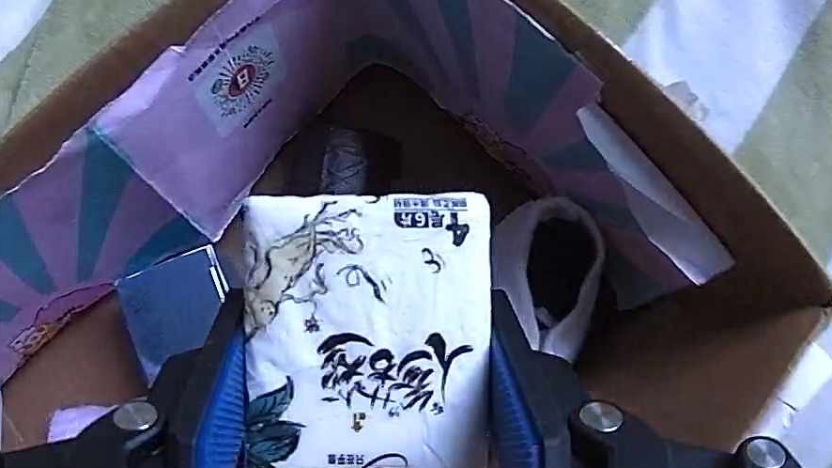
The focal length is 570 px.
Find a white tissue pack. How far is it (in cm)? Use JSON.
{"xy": [369, 297], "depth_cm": 9.8}
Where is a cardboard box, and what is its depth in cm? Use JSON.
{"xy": [698, 361], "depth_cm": 12.6}
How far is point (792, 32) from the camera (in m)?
0.199
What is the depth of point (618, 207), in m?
0.151
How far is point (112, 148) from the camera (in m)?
0.137
